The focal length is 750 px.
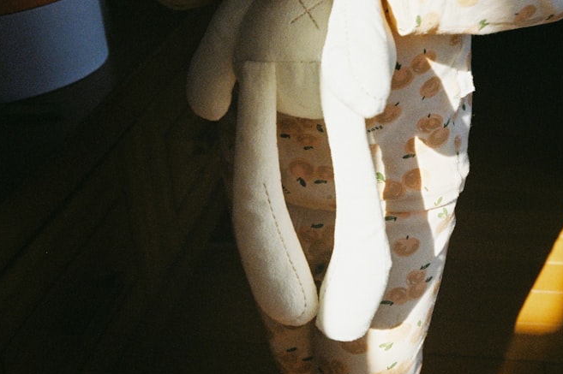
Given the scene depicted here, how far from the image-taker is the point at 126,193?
887 mm

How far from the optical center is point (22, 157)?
2.18 ft

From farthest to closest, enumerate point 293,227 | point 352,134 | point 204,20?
1. point 204,20
2. point 293,227
3. point 352,134

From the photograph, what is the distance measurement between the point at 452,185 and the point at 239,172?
22 centimetres

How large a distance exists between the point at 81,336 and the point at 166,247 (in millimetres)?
253

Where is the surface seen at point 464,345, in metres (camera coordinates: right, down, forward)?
(0.29, 0.25, 1.16)

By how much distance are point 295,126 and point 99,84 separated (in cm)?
24

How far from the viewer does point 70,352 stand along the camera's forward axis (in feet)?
2.58

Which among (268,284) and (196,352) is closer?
(268,284)

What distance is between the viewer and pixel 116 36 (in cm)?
93

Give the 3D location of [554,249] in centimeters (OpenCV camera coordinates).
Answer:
(50, 11, 135)

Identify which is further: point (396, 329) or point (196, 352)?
point (196, 352)

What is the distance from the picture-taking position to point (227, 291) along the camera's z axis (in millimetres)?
1315

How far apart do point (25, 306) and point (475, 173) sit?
1124 millimetres

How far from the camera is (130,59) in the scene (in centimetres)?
86

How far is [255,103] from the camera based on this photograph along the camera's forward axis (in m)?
0.58

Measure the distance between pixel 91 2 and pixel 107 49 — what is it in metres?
0.09

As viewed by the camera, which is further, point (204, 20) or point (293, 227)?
point (204, 20)

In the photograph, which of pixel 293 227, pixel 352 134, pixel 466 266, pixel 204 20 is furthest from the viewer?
pixel 466 266

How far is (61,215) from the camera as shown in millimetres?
727

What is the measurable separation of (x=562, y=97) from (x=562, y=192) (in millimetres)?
436

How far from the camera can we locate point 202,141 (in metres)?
1.15

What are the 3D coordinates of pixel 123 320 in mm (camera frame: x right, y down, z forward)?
(-192, 163, 918)
